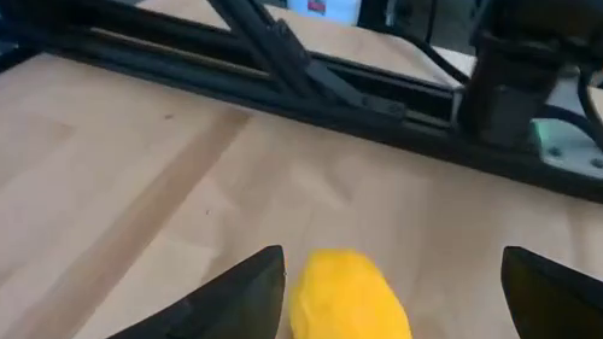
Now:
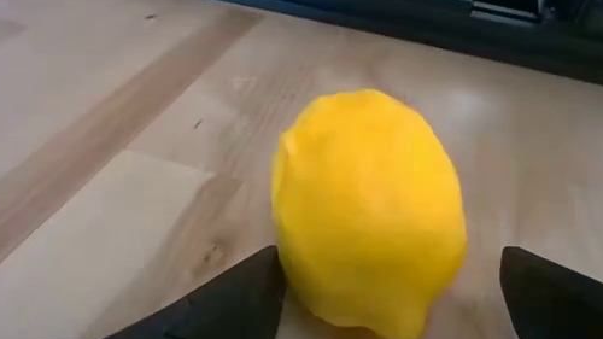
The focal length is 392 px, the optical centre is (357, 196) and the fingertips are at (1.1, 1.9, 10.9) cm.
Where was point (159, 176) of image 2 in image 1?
[185, 254]
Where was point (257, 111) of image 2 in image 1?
[250, 200]
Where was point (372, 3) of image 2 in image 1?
[333, 110]
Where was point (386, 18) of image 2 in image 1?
[343, 122]
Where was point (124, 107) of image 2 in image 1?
[156, 200]
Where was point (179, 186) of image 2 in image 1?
[198, 260]
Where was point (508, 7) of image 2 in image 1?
[430, 116]
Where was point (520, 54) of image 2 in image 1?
[437, 154]
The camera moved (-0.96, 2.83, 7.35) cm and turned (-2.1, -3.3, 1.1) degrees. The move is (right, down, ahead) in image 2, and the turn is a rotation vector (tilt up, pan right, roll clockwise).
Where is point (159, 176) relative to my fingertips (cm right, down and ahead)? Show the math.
In image 1: (185, 254)
Lens distortion: small
Corrected for the turn = (185, 254) rotated by (2.1, 3.3, -1.1) degrees = (213, 241)
Disparity in y = 241 - 176 = 65 px
Pixels from centre = 241 - 196 = 45 px
Depth = (focal length * move down - pixels from centre * move ahead) / disparity = (392 * 2.83 - 45 * 7.35) / 65 = (1109.36 - 330.75) / 65 = 778.61 / 65 = 12.0 cm
Right of the camera = (x - centre x) * depth / focal length = (159 - 357) * 12.0 / 392 = -6.1 cm
Down from the camera = (y - centre y) * depth / focal length = (176 - 196) * 12.0 / 392 = -0.6 cm
Offset = (right, down, depth) - fingertips = (-6.1, -0.6, 12.0) - (1.1, 1.9, 10.9) = (-7.2, -2.5, 1.1) cm
Between the fingers? no
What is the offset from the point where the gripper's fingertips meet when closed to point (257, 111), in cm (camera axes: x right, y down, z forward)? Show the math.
In image 1: (250, 200)
Lens distortion: small
Corrected for the turn = (250, 200) rotated by (2.1, 3.3, -1.1) degrees = (274, 187)
Disparity in y = 187 - 111 = 76 px
Pixels from centre = 187 - 196 = -9 px
Depth = (focal length * move down - pixels from centre * move ahead) / disparity = (392 * 2.83 - (-9) * 7.35) / 76 = (1109.36 - (-66.15)) / 76 = 1175.51 / 76 = 15.5 cm
Right of the camera = (x - centre x) * depth / focal length = (257 - 357) * 15.5 / 392 = -4.0 cm
Down from the camera = (y - centre y) * depth / focal length = (111 - 196) * 15.5 / 392 = -3.4 cm
Offset = (right, down, depth) - fingertips = (-4.0, -3.4, 15.5) - (1.1, 1.9, 10.9) = (-5.1, -5.3, 4.6) cm
Between the fingers? no
